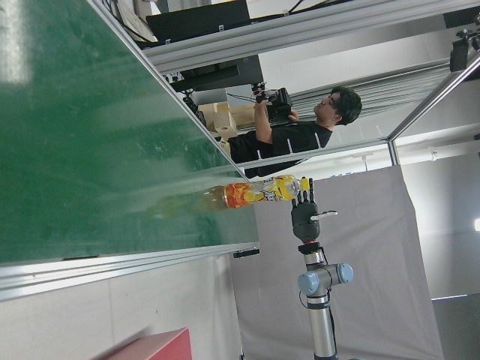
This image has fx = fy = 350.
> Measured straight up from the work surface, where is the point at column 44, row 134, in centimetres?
Its height is 0.0 cm.
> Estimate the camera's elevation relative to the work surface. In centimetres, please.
It's 15.7 cm up.
